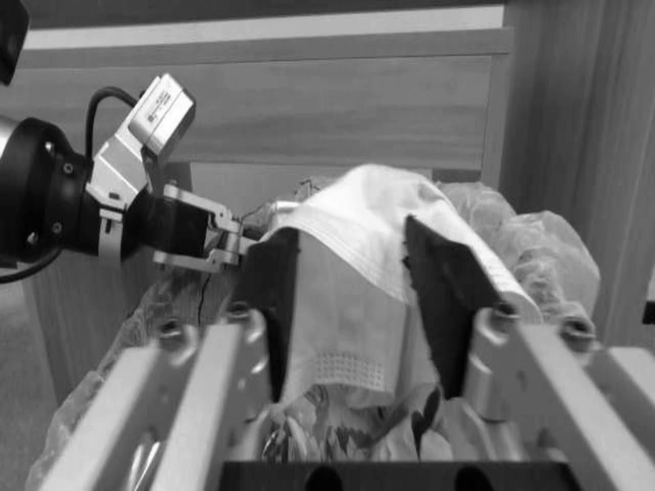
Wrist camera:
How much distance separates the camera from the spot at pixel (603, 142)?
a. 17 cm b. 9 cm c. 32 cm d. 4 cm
c
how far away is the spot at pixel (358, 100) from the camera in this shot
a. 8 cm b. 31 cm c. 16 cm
b
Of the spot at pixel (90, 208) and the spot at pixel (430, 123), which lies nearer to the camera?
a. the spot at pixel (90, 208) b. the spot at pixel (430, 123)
a
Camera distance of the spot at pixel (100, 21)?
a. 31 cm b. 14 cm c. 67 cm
c
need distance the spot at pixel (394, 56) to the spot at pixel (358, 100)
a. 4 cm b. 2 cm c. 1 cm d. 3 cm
a
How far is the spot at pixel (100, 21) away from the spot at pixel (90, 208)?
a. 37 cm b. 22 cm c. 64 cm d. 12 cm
c
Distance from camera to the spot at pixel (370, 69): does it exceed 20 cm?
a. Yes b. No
a
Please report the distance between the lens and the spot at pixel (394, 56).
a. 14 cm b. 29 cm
b
